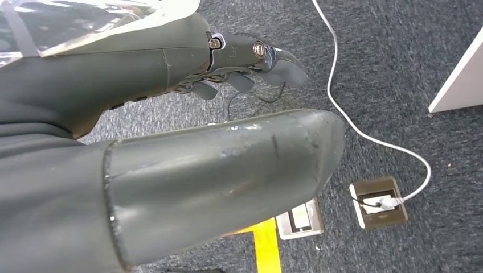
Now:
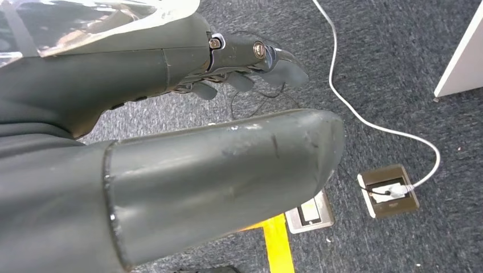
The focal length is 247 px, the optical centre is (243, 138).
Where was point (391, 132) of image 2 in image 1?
[385, 144]
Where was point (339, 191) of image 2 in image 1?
[331, 200]
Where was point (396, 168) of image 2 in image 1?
[388, 180]
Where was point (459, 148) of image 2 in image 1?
[449, 164]
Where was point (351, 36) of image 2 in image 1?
[351, 46]
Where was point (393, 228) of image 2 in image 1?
[381, 240]
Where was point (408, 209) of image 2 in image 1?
[396, 221]
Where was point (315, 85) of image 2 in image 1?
[313, 93]
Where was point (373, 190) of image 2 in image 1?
[364, 201]
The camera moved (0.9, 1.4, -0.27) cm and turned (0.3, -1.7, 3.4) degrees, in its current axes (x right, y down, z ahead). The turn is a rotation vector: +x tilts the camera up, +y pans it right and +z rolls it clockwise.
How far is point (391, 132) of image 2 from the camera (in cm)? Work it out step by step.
Match in image 1: (385, 144)
Lens distortion: small
Without the rotation = (385, 144) rotated by (-0.3, 1.7, -3.4) degrees = (395, 137)
Disparity in y = 137 - 132 = 5 px, too small to triangulate
Estimated depth ≈ 66.8 cm
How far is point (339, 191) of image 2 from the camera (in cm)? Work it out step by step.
Match in image 1: (331, 200)
Lens distortion: small
Without the rotation = (331, 200) rotated by (-0.3, 1.7, -3.4) degrees = (343, 196)
Disparity in y = 196 - 191 = 5 px, too small to triangulate
Estimated depth ≈ 65.7 cm
